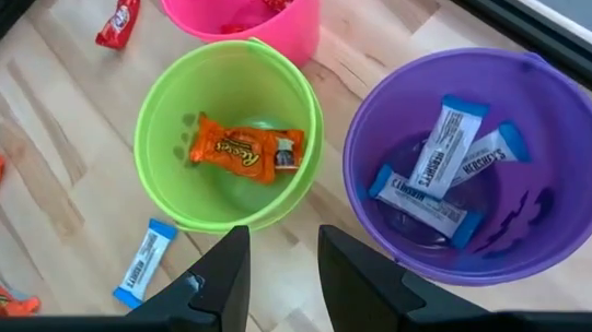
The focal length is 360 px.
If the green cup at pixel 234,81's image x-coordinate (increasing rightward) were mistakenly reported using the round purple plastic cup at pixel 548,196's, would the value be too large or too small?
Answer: Too large
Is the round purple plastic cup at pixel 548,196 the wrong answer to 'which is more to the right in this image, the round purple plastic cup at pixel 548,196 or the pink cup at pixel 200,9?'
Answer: No
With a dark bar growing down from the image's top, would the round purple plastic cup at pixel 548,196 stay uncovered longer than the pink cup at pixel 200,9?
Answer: Yes
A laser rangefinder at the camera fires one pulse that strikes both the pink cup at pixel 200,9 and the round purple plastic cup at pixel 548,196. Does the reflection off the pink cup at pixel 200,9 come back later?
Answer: Yes
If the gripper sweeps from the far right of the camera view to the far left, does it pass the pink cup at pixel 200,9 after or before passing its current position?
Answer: After
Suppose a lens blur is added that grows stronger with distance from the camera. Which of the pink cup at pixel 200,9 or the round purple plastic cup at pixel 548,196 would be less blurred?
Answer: The round purple plastic cup
